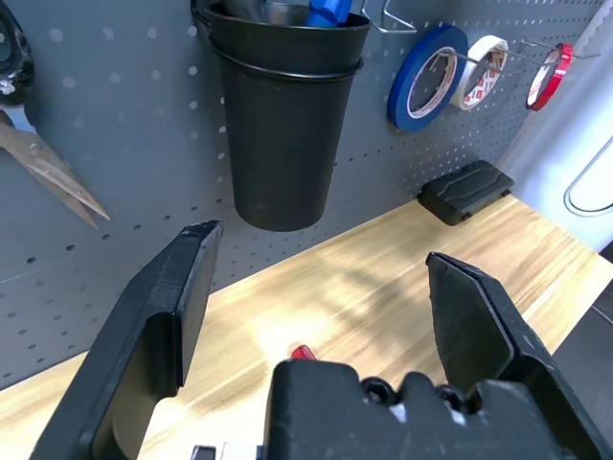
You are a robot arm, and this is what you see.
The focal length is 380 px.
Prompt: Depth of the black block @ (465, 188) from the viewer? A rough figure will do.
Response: Its depth is about 630 mm.

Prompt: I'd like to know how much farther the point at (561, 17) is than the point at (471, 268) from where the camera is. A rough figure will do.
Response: by 489 mm

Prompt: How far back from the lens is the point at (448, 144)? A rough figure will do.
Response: That's 577 mm.

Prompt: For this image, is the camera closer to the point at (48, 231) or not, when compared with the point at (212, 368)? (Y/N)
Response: Y.

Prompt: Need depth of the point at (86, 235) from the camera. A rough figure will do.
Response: It's 264 mm away.

